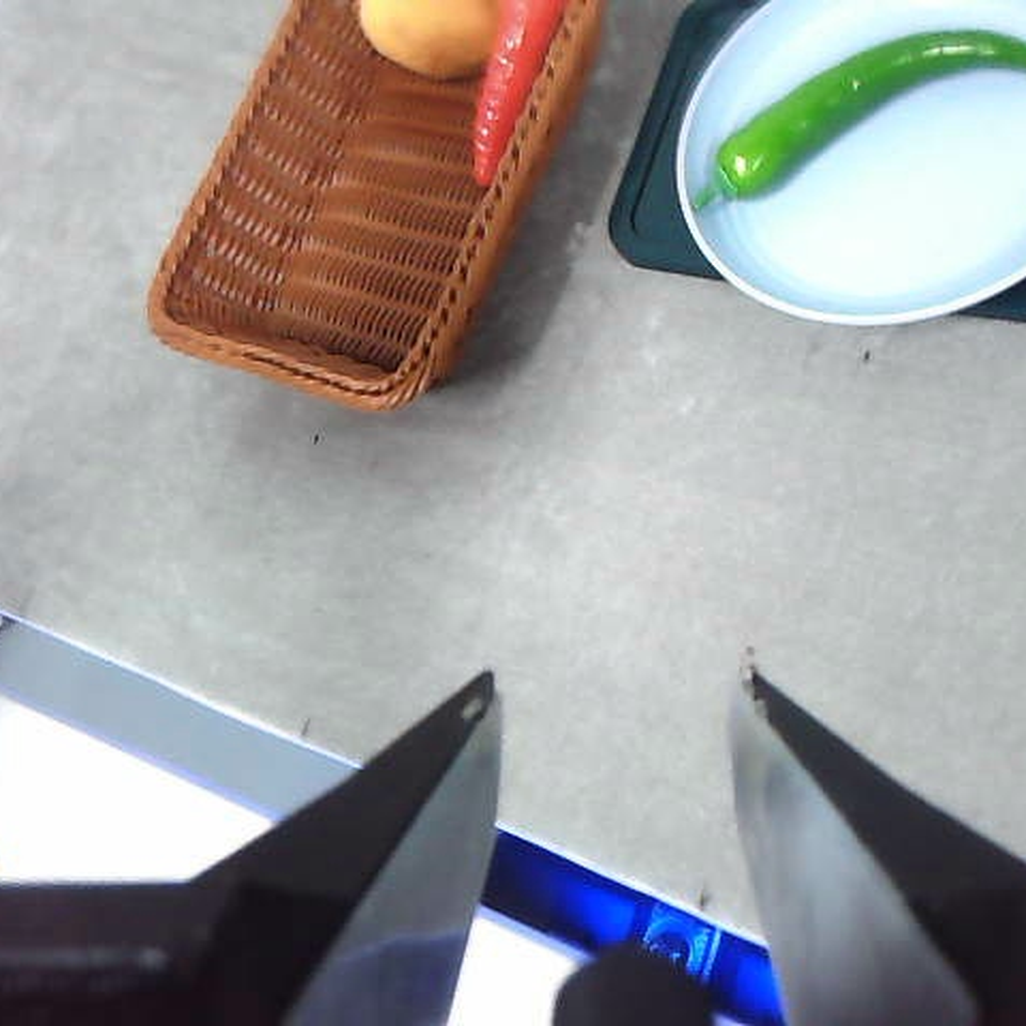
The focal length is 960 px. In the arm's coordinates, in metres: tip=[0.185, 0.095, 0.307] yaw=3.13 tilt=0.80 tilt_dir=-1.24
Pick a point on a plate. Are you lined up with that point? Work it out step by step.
Plate: at (988, 216)
Going straight down, the gripper lands at: (850, 842)
Offset right in the image ~ 0.081 m
Offset up in the image ~ 0.263 m
Image right, in the arm's axes = (cos(yaw), sin(yaw)) = (cos(3.13), sin(3.13)) = (-1.000, 0.012)
Image up, in the arm's axes = (-sin(yaw), cos(yaw)) = (-0.012, -1.000)
Move = offset right * image right + offset up * image up = 0.081 * (-1.000, 0.012) + 0.263 * (-0.012, -1.000) = (-0.084, -0.262) m
Target = tip + move = (0.185, 0.095) + (-0.084, -0.262) = (0.101, -0.167) m
Length of the move = sqrt((-0.084)**2 + (-0.262)**2) = 0.275 m
Lined up (within 0.02 m)? 0.275 >= 0.02, so no
